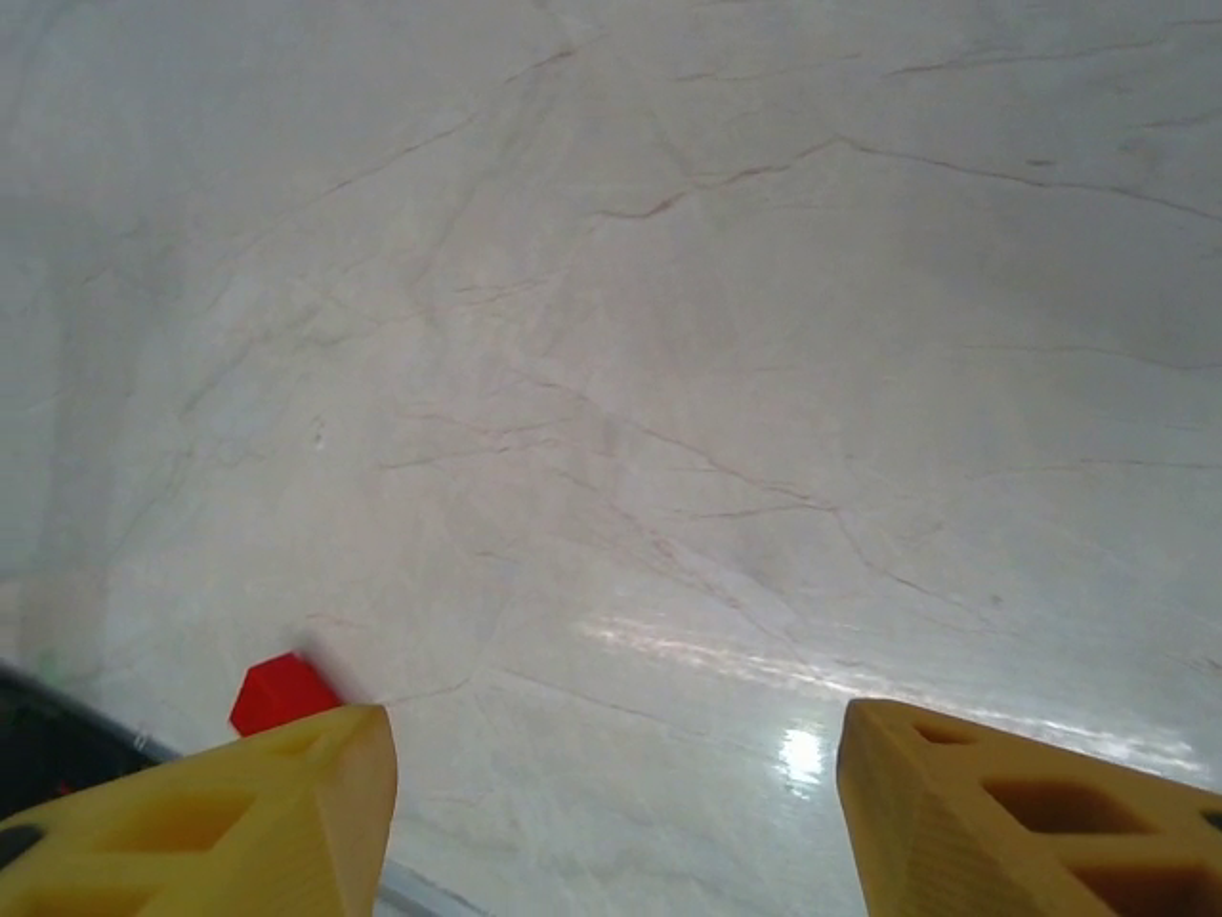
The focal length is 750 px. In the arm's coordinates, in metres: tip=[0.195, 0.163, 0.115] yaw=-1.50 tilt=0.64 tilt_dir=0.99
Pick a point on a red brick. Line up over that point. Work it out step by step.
Red brick: at (281, 692)
Spot straight below the gripper: (835, 570)
Gap right in the picture: about -0.201 m
Gap up in the picture: about -0.067 m
Picture right, in the arm's axes = (cos(yaw), sin(yaw)) = (cos(-1.50), sin(-1.50)) = (0.071, -0.997)
Picture up, in the arm's axes = (-sin(yaw), cos(yaw)) = (0.997, 0.071)
Move = gap right * picture right + gap up * picture up = -0.201 * (0.071, -0.997) + (-0.067) * (0.997, 0.071) = (-0.081, 0.196) m
Target = tip + move = (0.195, 0.163) + (-0.081, 0.196) = (0.114, 0.359) m
Length of the move = sqrt((-0.081)^2 + 0.196^2) = 0.212 m
Lined up already (within 0.02 m)? 0.212 >= 0.02, so no
